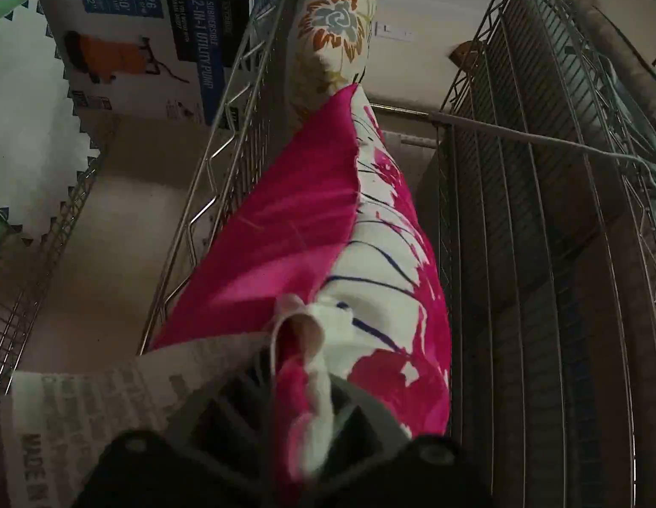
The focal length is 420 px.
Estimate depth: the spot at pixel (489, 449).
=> ~541 millimetres
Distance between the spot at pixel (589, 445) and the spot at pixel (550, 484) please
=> ~71 millimetres
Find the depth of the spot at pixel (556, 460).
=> ~408 millimetres
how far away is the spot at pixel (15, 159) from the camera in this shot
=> ~481 millimetres
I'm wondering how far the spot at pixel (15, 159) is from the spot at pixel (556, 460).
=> ~738 millimetres
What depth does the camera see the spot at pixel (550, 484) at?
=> ~406 millimetres
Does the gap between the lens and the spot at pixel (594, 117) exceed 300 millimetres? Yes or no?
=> yes
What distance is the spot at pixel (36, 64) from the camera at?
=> ~482 millimetres
